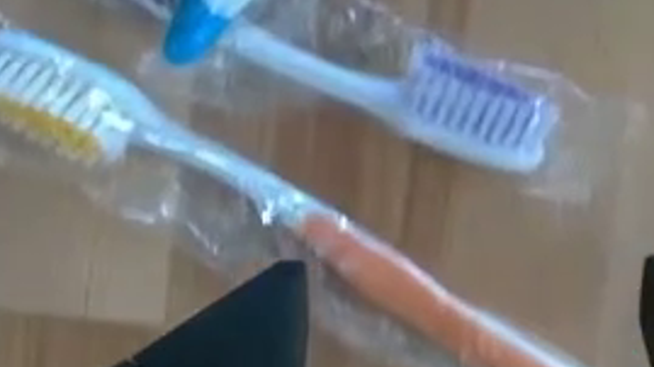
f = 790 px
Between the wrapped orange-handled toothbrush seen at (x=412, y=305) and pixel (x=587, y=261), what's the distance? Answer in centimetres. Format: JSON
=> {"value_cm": 3.5}
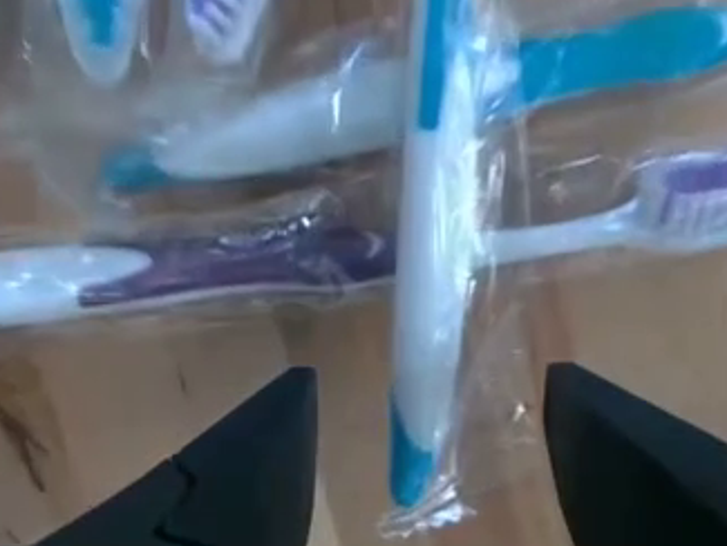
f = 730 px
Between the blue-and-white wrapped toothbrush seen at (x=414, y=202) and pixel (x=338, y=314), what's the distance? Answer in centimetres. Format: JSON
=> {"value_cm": 3.3}
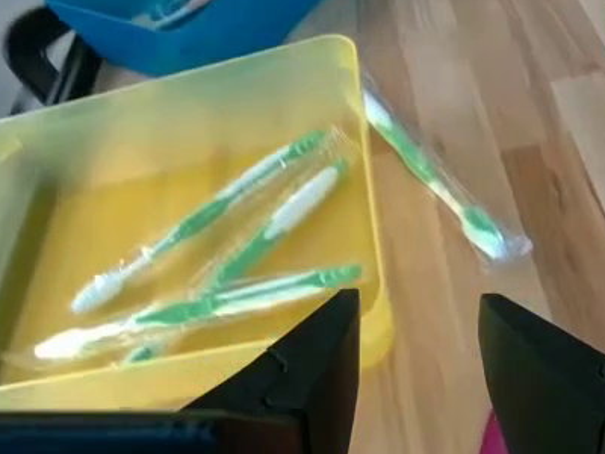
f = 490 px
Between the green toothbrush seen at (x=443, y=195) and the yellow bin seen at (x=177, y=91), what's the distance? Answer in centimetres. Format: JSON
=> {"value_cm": 17.8}
